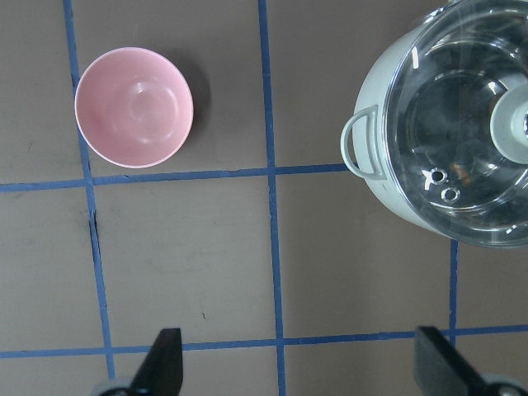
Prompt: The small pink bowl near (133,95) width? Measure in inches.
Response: 5.2 inches.

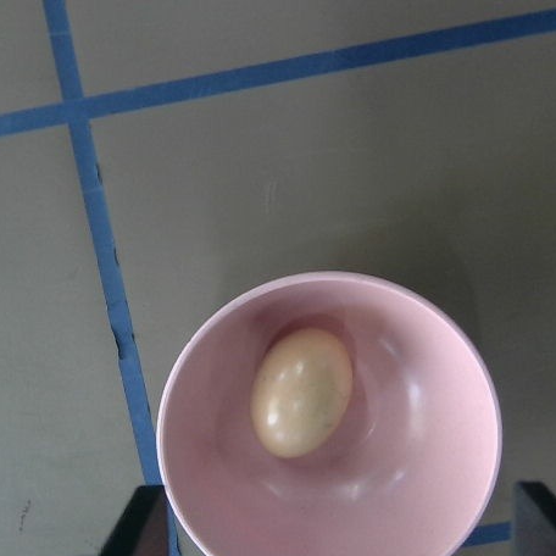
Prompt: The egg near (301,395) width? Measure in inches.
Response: 1.7 inches.

